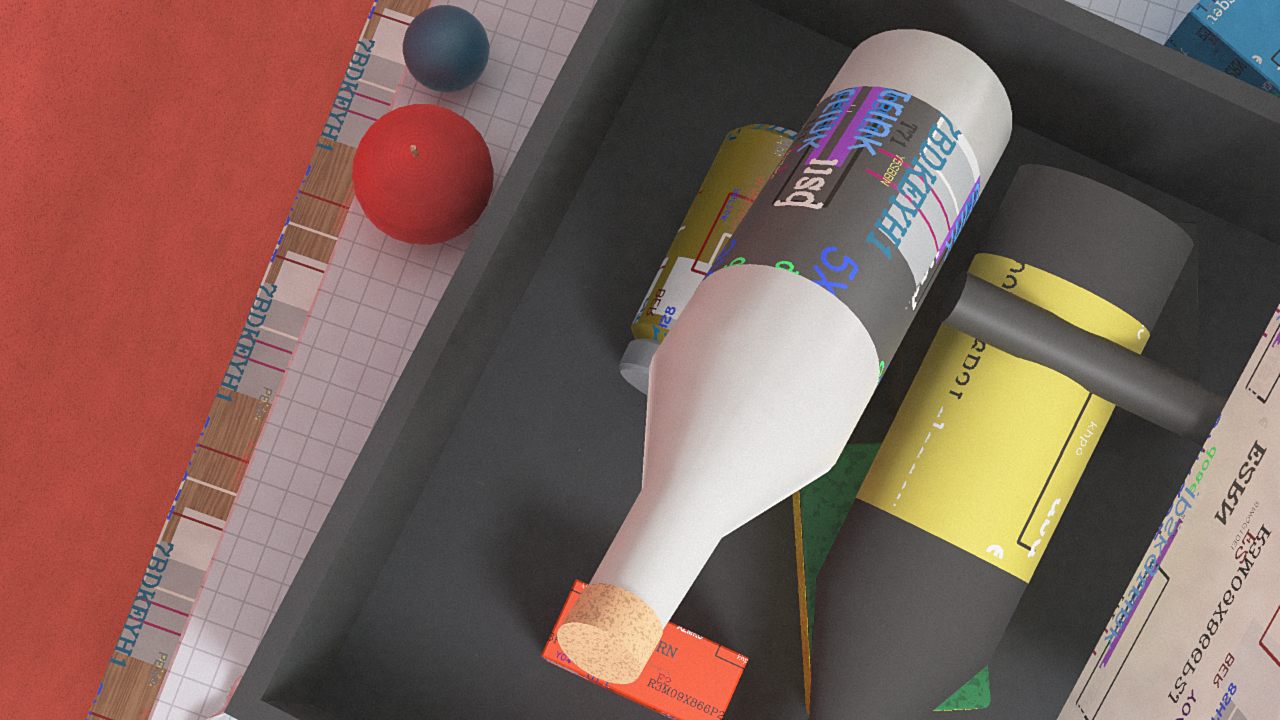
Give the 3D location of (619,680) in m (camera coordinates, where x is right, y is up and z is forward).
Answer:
(-0.007, -0.105, 0.605)

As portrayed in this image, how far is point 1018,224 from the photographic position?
2.392ft

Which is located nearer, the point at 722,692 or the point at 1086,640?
the point at 722,692

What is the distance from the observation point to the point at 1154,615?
0.69 m

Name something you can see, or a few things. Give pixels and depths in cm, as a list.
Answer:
- bottle [795,324]: 64.6 cm

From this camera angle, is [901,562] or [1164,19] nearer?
[901,562]

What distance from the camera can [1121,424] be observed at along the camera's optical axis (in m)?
0.84

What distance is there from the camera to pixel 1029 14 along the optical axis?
757mm

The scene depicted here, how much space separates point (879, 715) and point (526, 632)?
0.17 m

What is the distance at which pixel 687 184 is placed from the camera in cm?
85.9

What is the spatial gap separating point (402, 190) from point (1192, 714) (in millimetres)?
389

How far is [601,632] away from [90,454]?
0.78m

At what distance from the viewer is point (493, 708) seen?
0.81 meters

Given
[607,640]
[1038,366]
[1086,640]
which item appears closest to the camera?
[607,640]

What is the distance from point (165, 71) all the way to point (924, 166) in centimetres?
63.1

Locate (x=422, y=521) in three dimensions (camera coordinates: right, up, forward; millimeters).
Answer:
(-97, -72, 828)

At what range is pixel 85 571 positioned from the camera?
1.35m

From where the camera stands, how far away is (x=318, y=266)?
1558 mm
